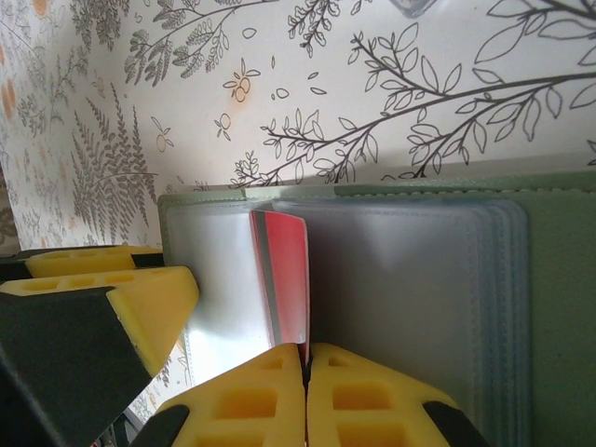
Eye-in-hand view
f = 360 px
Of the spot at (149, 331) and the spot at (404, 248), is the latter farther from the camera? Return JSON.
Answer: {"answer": false}
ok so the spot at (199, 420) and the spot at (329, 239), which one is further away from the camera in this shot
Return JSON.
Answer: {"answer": "spot at (329, 239)"}
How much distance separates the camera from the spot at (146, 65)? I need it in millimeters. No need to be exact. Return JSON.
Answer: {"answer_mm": 162}
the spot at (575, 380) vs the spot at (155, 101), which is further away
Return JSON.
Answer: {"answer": "spot at (155, 101)"}
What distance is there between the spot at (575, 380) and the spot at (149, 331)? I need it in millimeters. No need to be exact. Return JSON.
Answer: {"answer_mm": 119}
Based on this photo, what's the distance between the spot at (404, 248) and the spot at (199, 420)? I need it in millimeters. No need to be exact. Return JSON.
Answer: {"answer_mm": 53}
